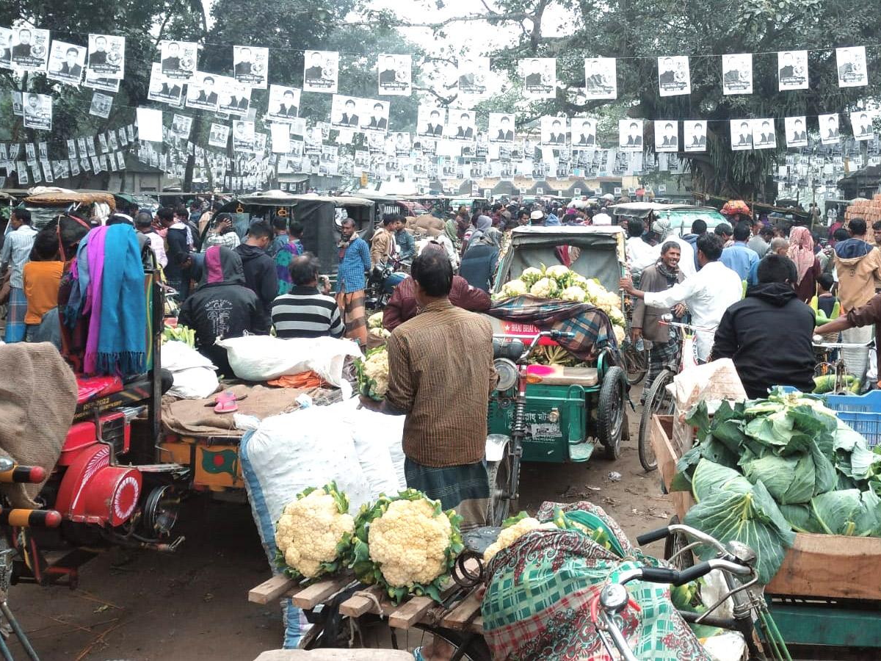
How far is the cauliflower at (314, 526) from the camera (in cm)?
315.0
